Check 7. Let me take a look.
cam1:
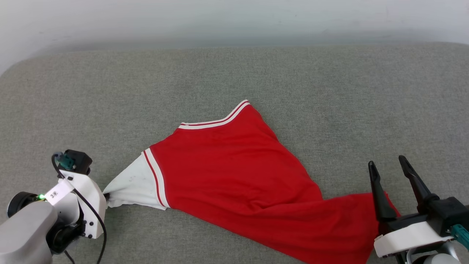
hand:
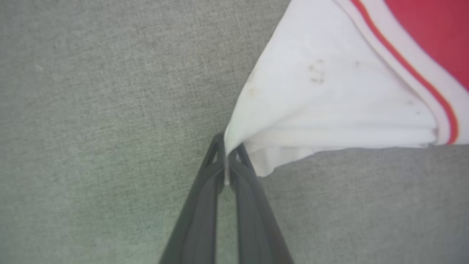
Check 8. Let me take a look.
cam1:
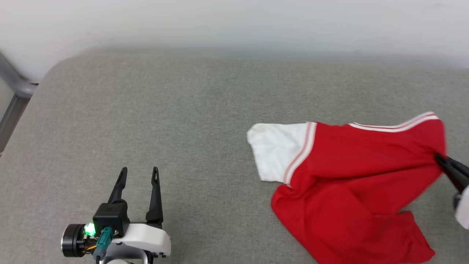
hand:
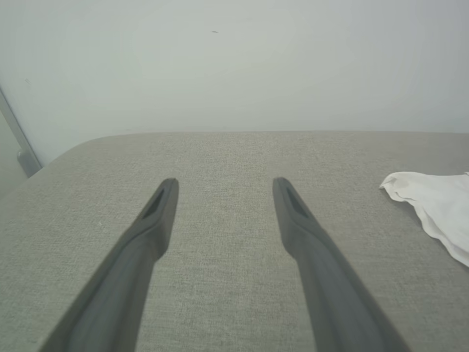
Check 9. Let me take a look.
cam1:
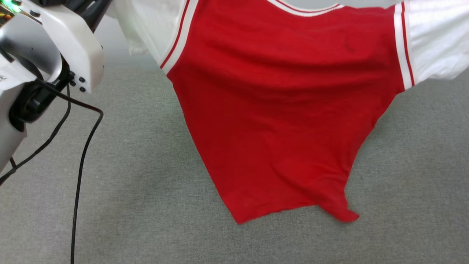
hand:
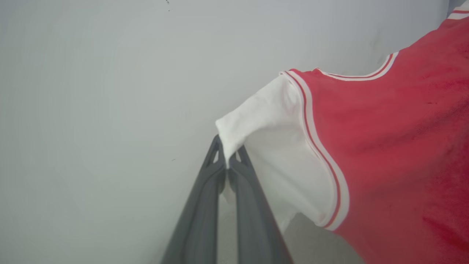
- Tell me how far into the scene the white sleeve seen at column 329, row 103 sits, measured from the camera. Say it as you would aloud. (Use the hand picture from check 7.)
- nine centimetres
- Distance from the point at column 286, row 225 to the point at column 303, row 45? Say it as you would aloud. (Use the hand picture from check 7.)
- ten centimetres
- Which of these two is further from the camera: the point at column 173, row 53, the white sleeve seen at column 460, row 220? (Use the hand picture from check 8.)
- the point at column 173, row 53
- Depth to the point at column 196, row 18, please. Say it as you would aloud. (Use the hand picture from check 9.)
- thirty-four centimetres
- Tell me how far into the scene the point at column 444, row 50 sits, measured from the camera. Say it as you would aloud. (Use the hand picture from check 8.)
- forty-eight centimetres
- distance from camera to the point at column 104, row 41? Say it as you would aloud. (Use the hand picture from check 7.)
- ten centimetres
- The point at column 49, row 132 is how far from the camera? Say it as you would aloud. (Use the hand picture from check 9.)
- thirty centimetres
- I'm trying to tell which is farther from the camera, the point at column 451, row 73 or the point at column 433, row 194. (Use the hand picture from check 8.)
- the point at column 451, row 73
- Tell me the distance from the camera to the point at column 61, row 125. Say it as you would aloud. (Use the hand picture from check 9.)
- thirty-one centimetres
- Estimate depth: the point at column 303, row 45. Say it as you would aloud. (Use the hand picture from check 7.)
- nine centimetres
